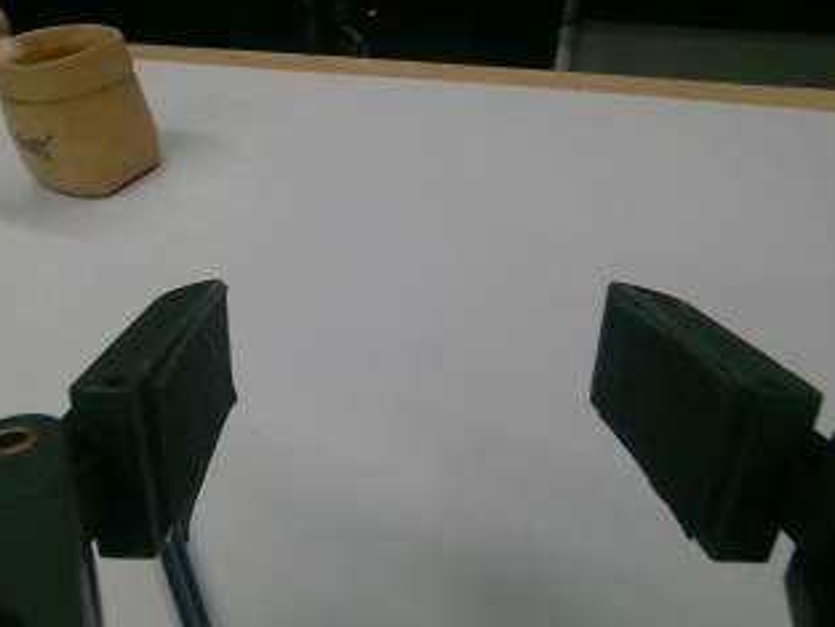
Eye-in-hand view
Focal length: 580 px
The real-world width of the pot is close to 7.7 centimetres.
The camera sees the pot at a depth of 30.4 centimetres.
